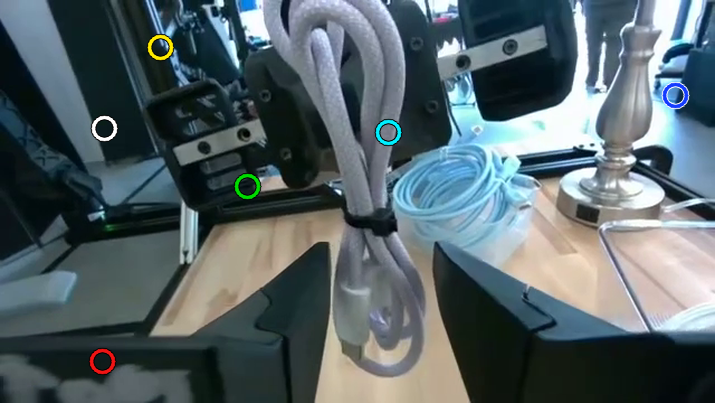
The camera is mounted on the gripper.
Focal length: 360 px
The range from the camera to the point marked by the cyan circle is 8.7 cm.
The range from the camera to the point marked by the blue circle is 321.0 cm.
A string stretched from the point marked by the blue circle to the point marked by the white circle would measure 528.4 cm.
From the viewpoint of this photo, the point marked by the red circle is 3.3 cm away.
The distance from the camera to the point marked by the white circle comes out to 346.3 cm.
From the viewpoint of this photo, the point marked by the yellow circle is 53.3 cm away.
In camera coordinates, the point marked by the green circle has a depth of 18.1 cm.
